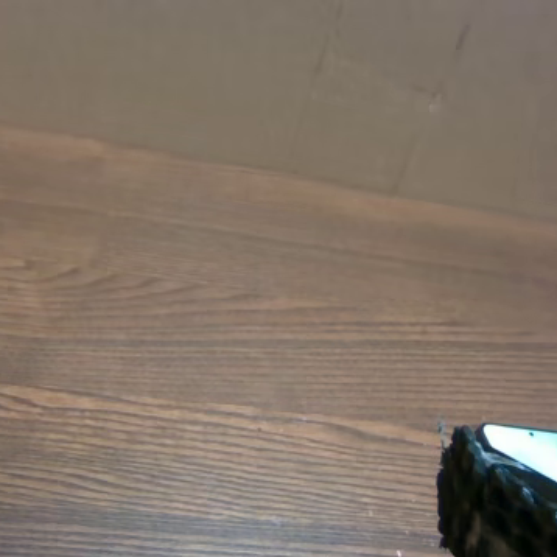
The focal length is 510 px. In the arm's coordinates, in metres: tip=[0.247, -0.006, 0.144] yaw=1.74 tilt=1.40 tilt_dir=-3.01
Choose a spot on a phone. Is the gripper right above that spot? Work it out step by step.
Phone: pixel (554, 453)
Going straight down, the gripper lands: below the image
Error right in the image: about 0.260 m
Error up in the image: about 0.139 m
Image right, in the arm's axes = (cos(yaw), sin(yaw)) = (cos(1.74), sin(1.74)) = (-0.168, 0.986)
Image up, in the arm's axes = (-sin(yaw), cos(yaw)) = (-0.986, -0.168)
Move = error right * image right + error up * image up = 0.260 * (-0.168, 0.986) + 0.139 * (-0.986, -0.168) = (-0.181, 0.233) m
Target = tip + move = (0.247, -0.006) + (-0.181, 0.233) = (0.066, 0.227) m
Length of the move = sqrt((-0.181)^2 + 0.233^2) = 0.295 m
Lined up (within 0.02 m)? 0.295 >= 0.02, so no
